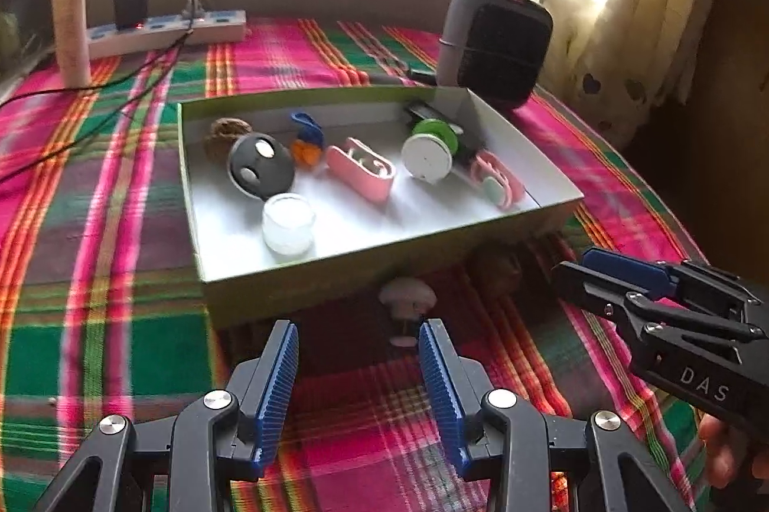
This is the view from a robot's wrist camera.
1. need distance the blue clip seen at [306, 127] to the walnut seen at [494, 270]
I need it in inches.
5.7 inches
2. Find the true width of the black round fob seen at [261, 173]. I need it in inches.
1.6 inches
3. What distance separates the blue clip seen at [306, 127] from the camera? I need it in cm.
22.7 centimetres
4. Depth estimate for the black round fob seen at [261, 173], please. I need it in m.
0.198 metres
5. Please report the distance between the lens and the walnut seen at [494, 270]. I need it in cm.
17.8 centimetres
